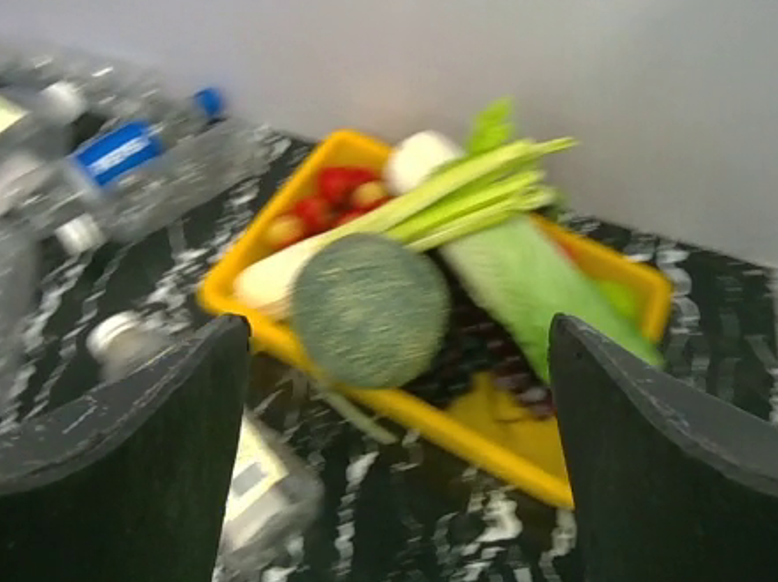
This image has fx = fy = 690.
### Would a depth camera at this viewpoint give the bottle cap at pixel (212,104) a lesser depth reading than the melon?
[A] yes
[B] no
B

### After a 90-degree counterclockwise rotation of the image, is the white cap at pixel (117,325) positioned below or above the melon?
[A] above
[B] below
B

### If this photo were flipped left to right, would the bottle cap at pixel (212,104) appear to the left or right of the melon?
[A] left
[B] right
B

